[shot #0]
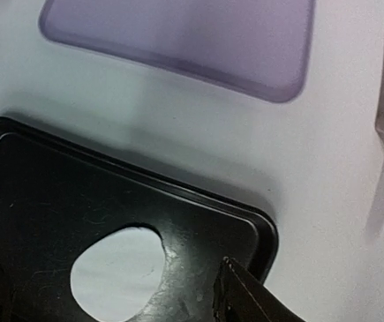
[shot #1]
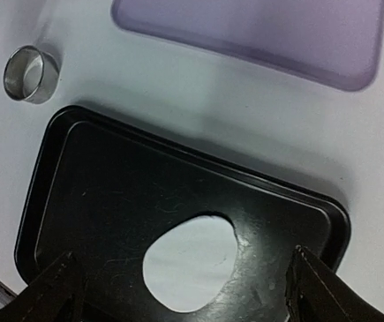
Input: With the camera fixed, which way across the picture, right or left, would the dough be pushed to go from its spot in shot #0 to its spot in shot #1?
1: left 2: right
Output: 2: right
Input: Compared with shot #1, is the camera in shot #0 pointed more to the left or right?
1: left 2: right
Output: 2: right
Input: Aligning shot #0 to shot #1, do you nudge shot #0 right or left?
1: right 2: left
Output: 1: right
